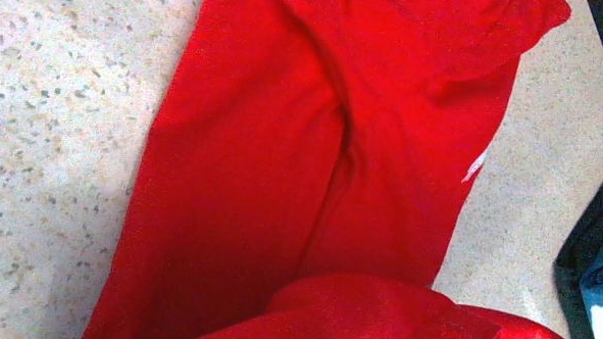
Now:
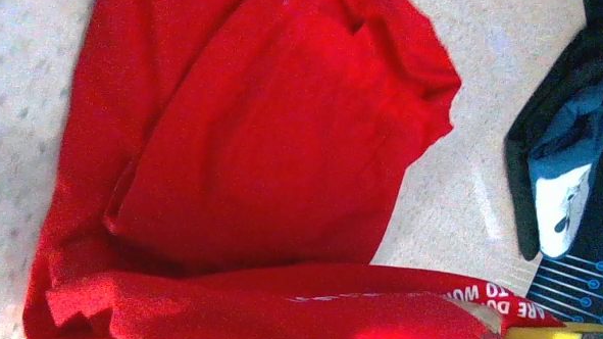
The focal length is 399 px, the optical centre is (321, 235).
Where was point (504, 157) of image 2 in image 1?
[554, 284]
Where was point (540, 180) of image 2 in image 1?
[595, 307]
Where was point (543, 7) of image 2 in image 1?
[585, 139]
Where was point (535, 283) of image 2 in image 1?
out of view
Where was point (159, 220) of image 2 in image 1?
out of view
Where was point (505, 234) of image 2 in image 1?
out of view
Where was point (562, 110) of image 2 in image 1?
out of view
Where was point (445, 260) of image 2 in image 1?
out of view
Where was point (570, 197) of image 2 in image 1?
out of view
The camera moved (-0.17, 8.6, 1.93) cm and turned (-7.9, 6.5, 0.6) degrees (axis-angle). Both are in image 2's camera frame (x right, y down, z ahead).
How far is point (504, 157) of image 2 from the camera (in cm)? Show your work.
Same point in image 1: (554, 284)
Lens distortion: small
Without the rotation = (554, 284) rotated by (7.9, -6.5, -0.6) degrees = (496, 225)
Disparity in y = 225 - 157 = 68 px
Pixels from centre = 225 - 235 = -10 px
Depth = (focal length * move down - pixels from centre * move ahead) / disparity = (399 * 8.6 - (-10) * 1.93) / 68 = (3431.4 - (-19.3)) / 68 = 3450.7 / 68 = 50.7 cm
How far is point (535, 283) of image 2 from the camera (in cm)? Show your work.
Same point in image 1: out of view, so can't triangulate
Depth by eye ≈ 78.6 cm
